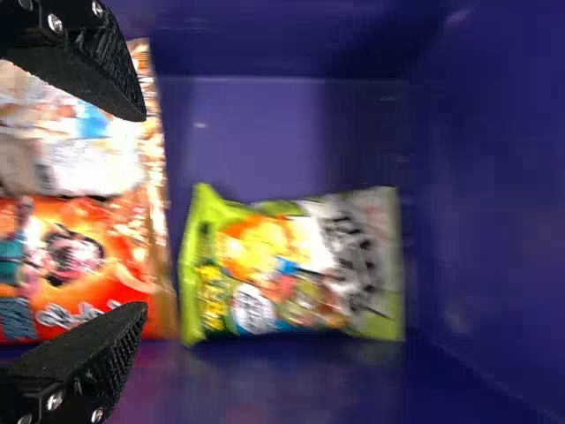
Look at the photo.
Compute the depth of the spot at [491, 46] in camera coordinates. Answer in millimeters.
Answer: 271 mm
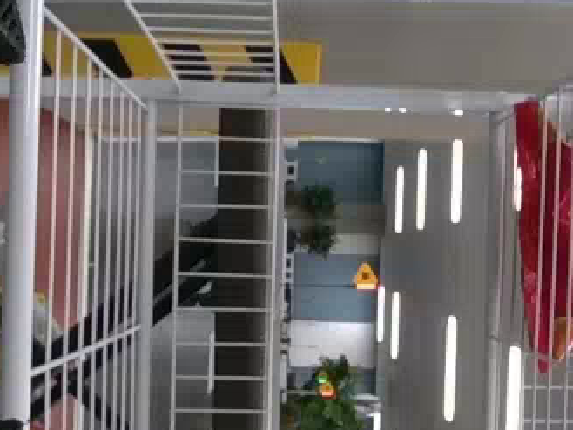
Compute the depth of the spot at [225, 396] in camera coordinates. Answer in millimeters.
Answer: 509 mm
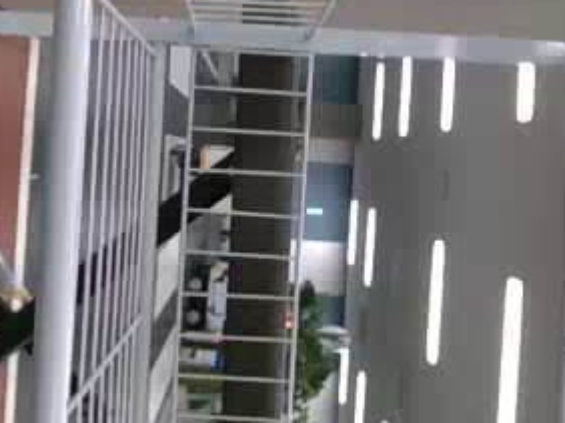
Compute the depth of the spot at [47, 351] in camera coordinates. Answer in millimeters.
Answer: 251 mm
